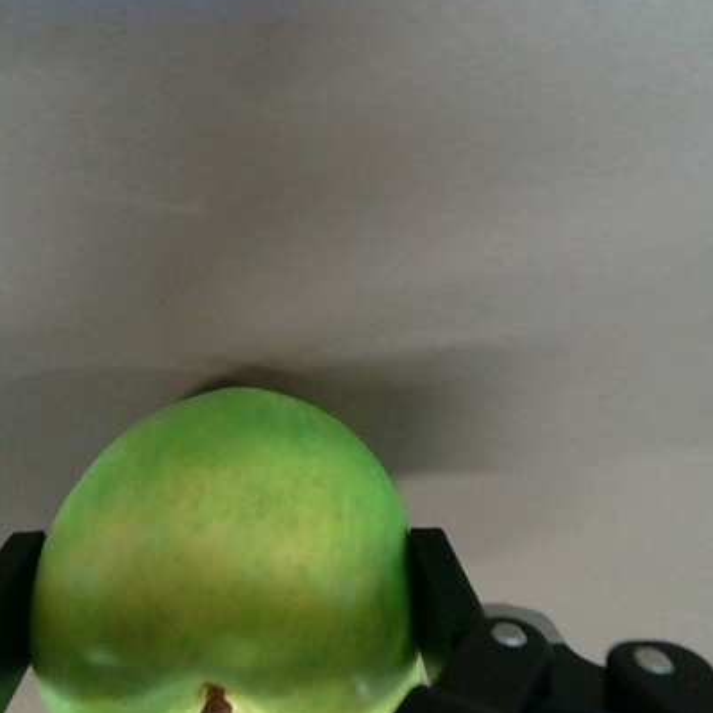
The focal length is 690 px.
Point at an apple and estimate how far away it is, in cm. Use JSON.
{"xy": [224, 581], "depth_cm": 11.1}
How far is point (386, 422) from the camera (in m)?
0.170
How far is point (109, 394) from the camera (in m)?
0.168
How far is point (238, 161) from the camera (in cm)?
13.9
